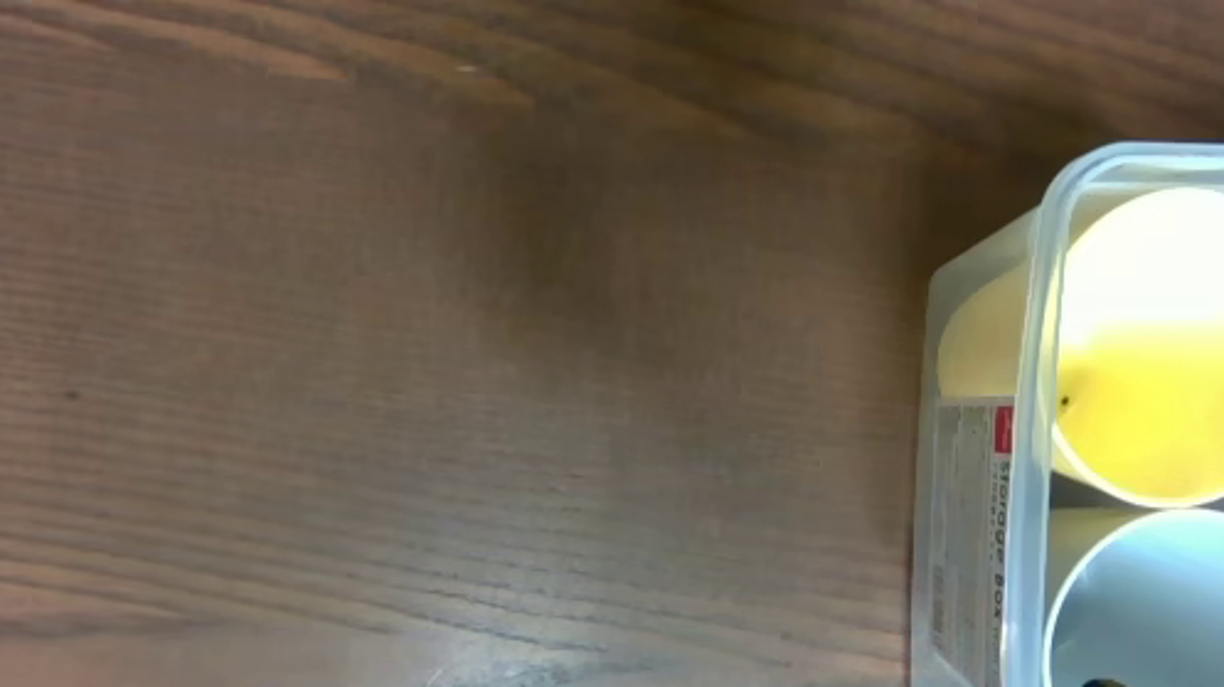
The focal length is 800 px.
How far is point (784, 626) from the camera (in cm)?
28.3
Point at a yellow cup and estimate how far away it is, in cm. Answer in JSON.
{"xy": [1190, 294], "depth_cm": 22.3}
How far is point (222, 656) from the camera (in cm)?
26.7
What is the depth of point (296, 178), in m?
0.26
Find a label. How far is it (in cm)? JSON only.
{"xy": [971, 454], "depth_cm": 23.5}
